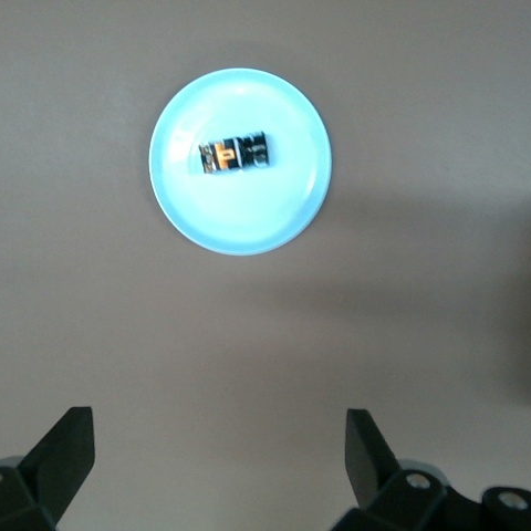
Give me the side offset to the light blue plate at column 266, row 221, measured from the fingertips. A rough figure will do.
0.03 m to the right
Homework: in the wrist camera image, how far above or below the gripper axis is the light blue plate? A rough figure will do.
0.09 m up
Up or down in the image to point at the orange switch?
up
Distance the end effector must still advance to come level with the orange switch? A rough figure will do.
about 0.27 m
Ignoring left-right and up-down, how far ahead of the fingers along the approach axis is the light blue plate? A rough figure will do.
about 0.31 m
